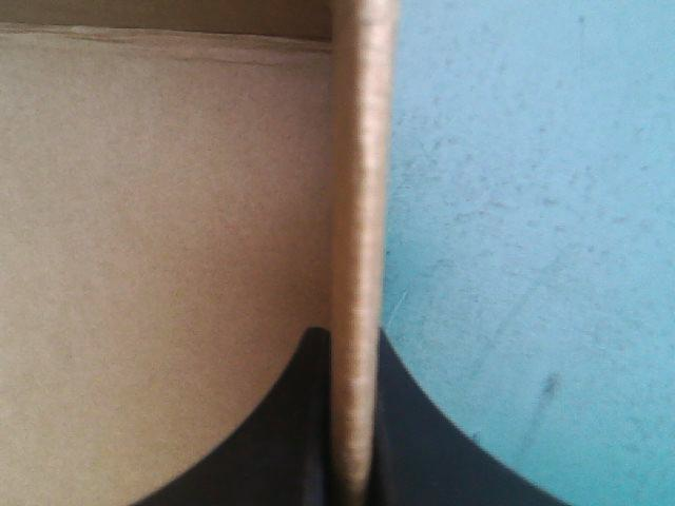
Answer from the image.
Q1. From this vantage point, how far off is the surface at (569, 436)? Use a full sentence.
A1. The surface at (569, 436) is at a depth of 0.225 m.

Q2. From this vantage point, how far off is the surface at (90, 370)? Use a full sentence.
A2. The surface at (90, 370) is at a depth of 0.198 m.

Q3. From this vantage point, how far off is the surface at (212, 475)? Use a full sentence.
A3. The surface at (212, 475) is at a depth of 0.065 m.

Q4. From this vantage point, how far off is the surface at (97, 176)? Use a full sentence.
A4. The surface at (97, 176) is at a depth of 0.185 m.

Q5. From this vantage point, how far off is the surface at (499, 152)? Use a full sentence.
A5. The surface at (499, 152) is at a depth of 0.210 m.

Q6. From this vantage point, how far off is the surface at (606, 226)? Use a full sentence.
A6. The surface at (606, 226) is at a depth of 0.215 m.

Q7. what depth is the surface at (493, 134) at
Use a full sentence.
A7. Looking through the camera, the surface at (493, 134) is about 0.208 m away.

